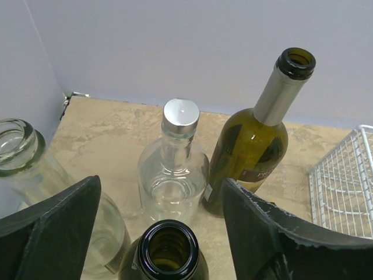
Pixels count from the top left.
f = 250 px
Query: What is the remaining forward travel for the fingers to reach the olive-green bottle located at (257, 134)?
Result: 9.4 centimeters or so.
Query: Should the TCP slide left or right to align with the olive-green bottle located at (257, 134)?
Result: The olive-green bottle located at (257, 134)? right.
